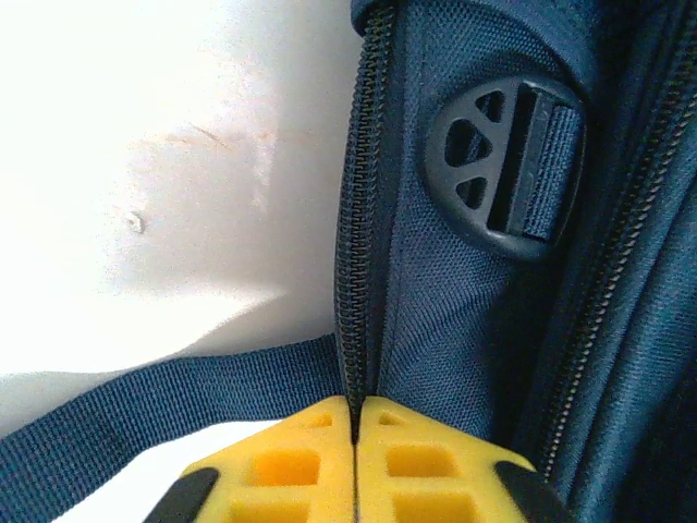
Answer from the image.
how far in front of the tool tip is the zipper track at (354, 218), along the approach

1.7 centimeters

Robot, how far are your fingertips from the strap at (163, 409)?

5.3 centimeters

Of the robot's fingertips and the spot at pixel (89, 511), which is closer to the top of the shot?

the robot's fingertips

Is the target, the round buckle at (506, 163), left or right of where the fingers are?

right

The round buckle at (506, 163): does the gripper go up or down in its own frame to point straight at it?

up

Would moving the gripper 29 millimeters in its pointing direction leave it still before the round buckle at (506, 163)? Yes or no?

yes

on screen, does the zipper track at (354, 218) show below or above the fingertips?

above

